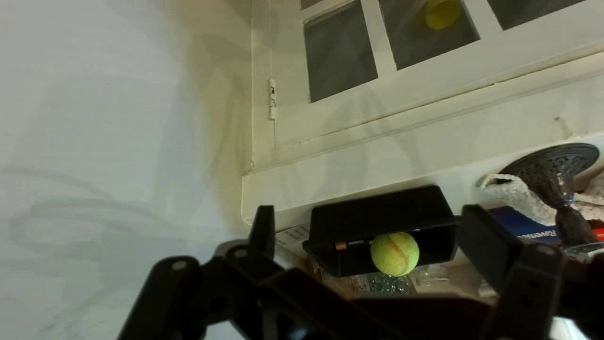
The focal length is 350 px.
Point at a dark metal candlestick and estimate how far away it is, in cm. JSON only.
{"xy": [548, 169], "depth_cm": 33.9}
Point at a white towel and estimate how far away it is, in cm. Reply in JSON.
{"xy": [512, 191], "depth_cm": 36.8}
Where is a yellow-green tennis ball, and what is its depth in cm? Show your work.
Position in the image: (395, 249)
Endpoints: (372, 258), (418, 251)
Size in the image = √((418 − 372)² + (258 − 251)²) = 47 px
True size ≈ 6.0 cm
Depth = focal length × true size ÷ size in the image = 350 × 6.0 ÷ 47 = 44.7 cm
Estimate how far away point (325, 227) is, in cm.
38.3
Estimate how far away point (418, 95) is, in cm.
43.1
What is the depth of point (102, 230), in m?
0.253
